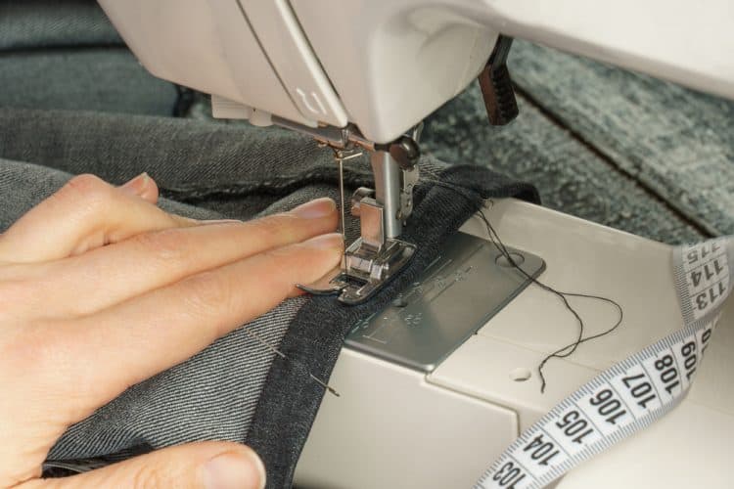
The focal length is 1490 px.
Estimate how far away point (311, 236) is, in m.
0.475
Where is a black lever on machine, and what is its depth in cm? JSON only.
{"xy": [498, 85], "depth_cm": 45.4}
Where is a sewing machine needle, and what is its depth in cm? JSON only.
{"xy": [342, 197], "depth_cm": 46.1}
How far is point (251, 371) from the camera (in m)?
0.433
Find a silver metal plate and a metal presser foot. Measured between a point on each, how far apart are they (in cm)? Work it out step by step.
Silver metal plate: pixel (445, 303), depth ≈ 45.1 cm
Metal presser foot: pixel (374, 220), depth ≈ 46.1 cm
Offset across the image ≈ 3.3 cm
Depth offset = 46.1 − 45.1 = 1.0 cm
Distance = √(offset across the image² + depth offset²) = √(3.3² + 1.0²) = 3.4 cm
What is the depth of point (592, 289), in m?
0.453
